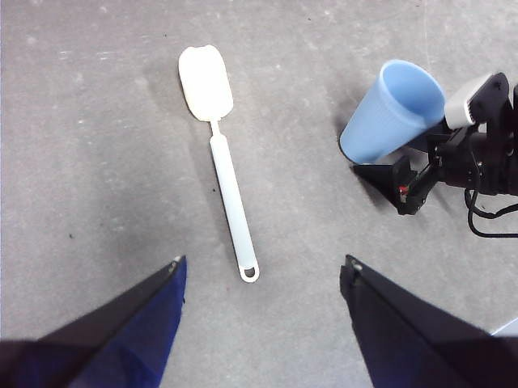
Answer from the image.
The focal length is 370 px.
If a box is put right beside the blue cup seen at (405, 115) on its right-hand side in the picture, is it horizontally closer to the handle seen at (247, 262) than the blue cup seen at (405, 115) is?
No
Putting the handle seen at (247, 262) and the blue cup seen at (405, 115) in a lunchbox without changing their sideways order in the image, on which side does the blue cup seen at (405, 115) end up: left or right?
Right
